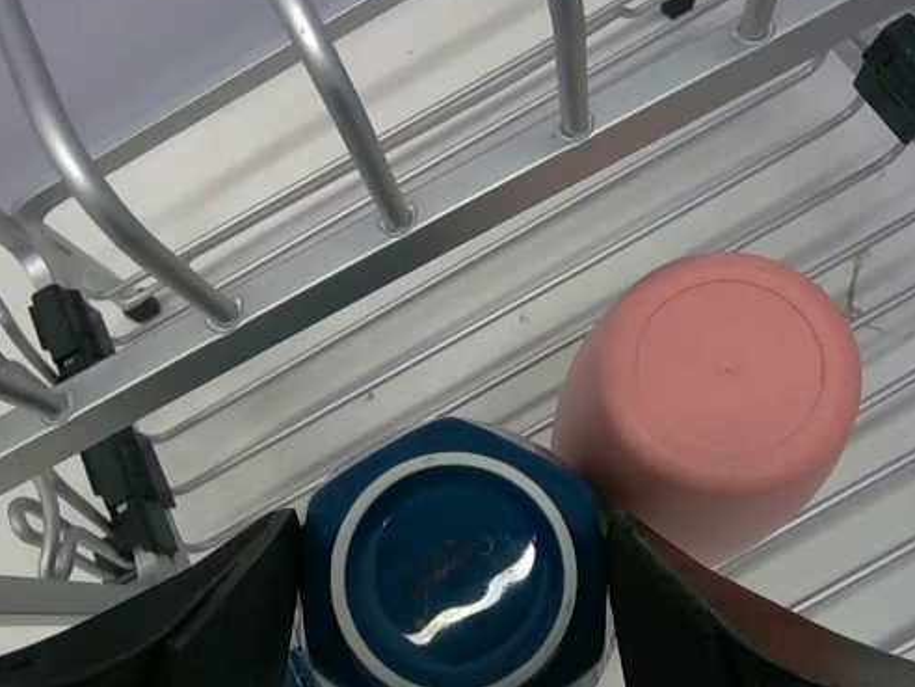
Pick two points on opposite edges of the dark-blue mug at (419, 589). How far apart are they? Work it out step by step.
True span: about 4.5 cm
Edges: (300, 589), (605, 589)
Span in pixels = 605 - 300 = 305 px
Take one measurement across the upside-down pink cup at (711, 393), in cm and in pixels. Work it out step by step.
True span: about 5.6 cm
Edges: (599, 323), (832, 470)
Span in pixels = sqrt((832 - 599)^2 + (470 - 323)^2) = 275 px
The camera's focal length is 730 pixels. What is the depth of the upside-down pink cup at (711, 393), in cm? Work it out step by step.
Distance from the camera = focal length * true span / span in pixels = 730 * 5.6 / 275 = 14.9 cm
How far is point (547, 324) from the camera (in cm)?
31.5
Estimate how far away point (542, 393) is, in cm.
30.8
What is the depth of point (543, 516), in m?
0.133
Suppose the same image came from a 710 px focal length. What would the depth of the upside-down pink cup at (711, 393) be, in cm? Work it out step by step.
Distance from the camera = focal length * true span / span in pixels = 710 * 5.6 / 275 = 14.5 cm
